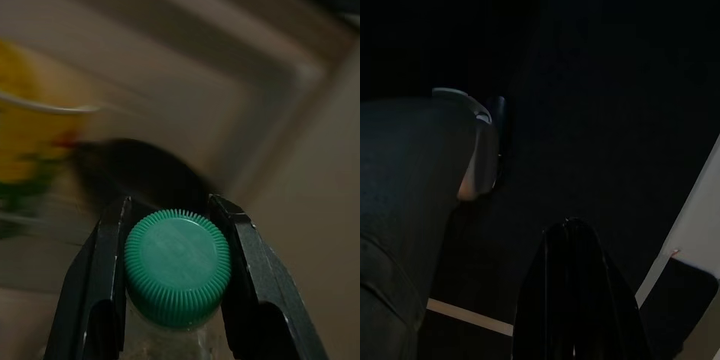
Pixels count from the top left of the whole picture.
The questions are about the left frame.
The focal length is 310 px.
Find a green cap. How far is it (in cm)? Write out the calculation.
Pixel: (178, 266)
Edge pixels: (172, 210), (184, 330)
Size in pixels = √((184 − 172)² + (330 − 210)²) = 121 px
Actual size ≈ 3.1 cm
Depth = focal length × actual size / size in pixels = 310 × 3.1 / 121 = 7.9 cm
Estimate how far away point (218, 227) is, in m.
0.093
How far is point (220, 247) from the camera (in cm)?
8.0
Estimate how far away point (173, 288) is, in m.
0.071
